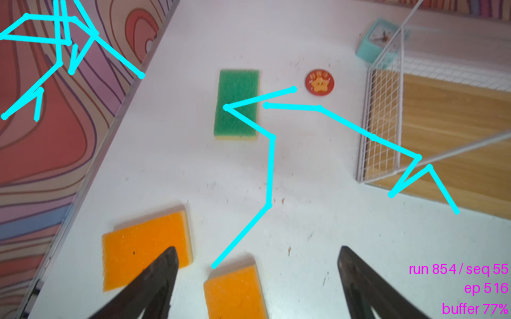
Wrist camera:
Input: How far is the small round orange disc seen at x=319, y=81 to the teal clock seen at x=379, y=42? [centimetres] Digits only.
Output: 11.3
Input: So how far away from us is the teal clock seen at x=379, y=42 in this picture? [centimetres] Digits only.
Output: 29.9
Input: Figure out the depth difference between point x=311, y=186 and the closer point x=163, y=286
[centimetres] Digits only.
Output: 19.0
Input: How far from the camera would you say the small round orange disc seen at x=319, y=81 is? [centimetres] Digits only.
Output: 31.2
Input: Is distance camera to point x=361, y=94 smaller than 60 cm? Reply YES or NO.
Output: YES.
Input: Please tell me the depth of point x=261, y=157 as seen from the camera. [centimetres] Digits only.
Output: 28.8
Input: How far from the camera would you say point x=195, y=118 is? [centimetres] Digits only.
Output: 31.1
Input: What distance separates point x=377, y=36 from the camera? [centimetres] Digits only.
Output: 30.2
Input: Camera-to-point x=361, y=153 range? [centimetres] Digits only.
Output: 27.6
